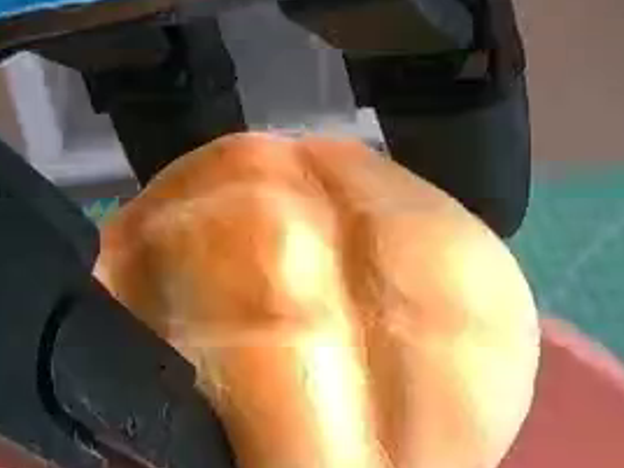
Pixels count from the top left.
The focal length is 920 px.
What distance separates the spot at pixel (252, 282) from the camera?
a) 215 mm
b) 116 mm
b
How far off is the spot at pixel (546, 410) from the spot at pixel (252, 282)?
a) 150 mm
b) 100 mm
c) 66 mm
a
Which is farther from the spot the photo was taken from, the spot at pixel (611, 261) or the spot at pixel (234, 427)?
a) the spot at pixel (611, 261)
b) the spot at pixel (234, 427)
a
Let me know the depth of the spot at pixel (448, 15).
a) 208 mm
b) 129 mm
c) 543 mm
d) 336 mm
b
